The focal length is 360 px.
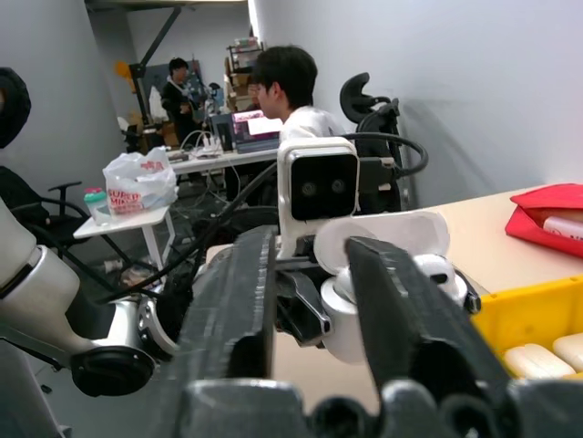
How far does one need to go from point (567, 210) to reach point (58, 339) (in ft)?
2.170

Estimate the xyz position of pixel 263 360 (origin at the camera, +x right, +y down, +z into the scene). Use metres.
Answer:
(-0.004, 0.024, 0.060)

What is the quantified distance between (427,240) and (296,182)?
75 millimetres

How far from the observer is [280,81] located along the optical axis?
1221 millimetres

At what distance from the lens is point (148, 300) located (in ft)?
1.021

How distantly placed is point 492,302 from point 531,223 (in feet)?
1.081

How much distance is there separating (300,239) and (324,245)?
0.086 ft

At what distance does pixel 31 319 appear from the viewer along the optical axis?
26.4 cm

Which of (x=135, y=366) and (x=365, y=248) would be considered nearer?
(x=365, y=248)

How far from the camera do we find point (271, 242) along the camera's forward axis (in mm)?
84

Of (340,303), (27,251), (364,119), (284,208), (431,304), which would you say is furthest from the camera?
(364,119)

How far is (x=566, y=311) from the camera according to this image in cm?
35.3

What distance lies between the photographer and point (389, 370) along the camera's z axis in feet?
0.228

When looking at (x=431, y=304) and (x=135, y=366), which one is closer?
(x=431, y=304)

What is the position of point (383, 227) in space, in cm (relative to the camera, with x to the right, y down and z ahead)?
(5.0, 0.5, 19.2)

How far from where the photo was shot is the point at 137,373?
299 mm

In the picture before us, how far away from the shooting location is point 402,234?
7.52 inches

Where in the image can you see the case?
(342, 327)
